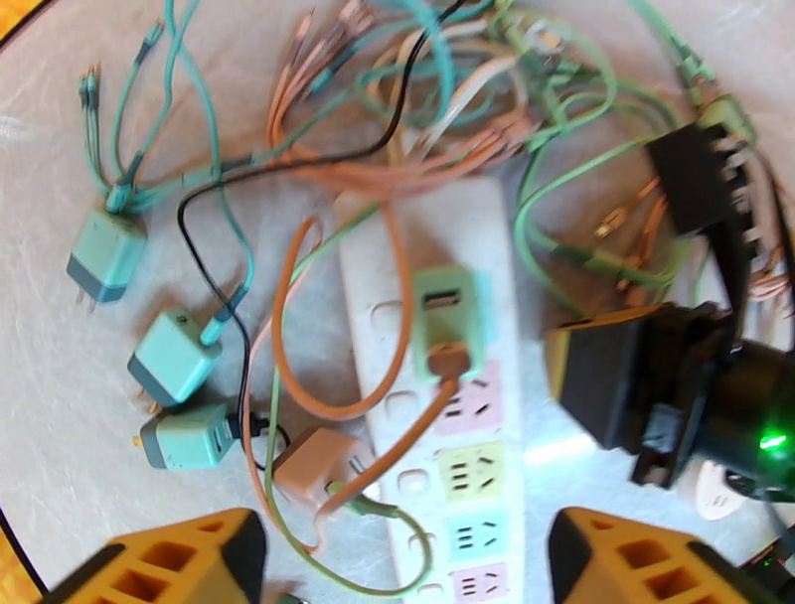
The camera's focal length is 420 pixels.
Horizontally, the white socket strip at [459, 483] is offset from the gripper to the right.
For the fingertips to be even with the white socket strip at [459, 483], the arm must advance 0.084 m.
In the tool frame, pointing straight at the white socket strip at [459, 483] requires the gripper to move down.
